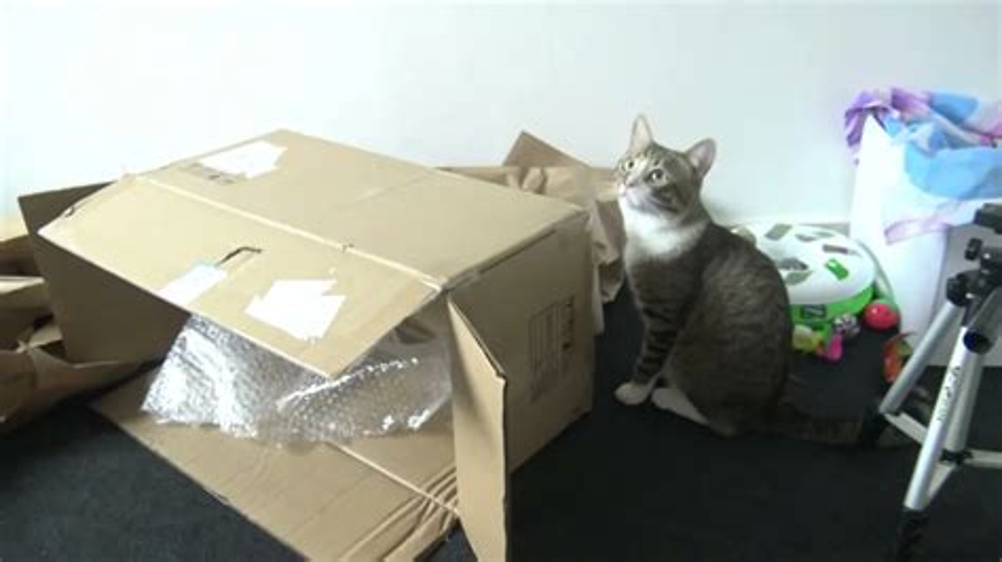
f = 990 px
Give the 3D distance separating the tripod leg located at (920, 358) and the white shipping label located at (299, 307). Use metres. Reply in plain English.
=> The real-world distance between the tripod leg located at (920, 358) and the white shipping label located at (299, 307) is approximately 0.725 metres.
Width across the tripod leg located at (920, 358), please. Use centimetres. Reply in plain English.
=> The tripod leg located at (920, 358) is roughly 2.2 centimetres across.
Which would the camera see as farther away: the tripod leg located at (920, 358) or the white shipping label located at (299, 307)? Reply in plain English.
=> Seen from the camera, of the tripod leg located at (920, 358) and the white shipping label located at (299, 307) the further one is the tripod leg.
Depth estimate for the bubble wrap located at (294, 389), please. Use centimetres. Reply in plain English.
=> The z-distance from the camera to the bubble wrap located at (294, 389) is 137.4 centimetres.
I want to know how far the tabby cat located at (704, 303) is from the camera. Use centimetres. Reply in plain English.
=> The z-distance from the camera to the tabby cat located at (704, 303) is 130.1 centimetres.
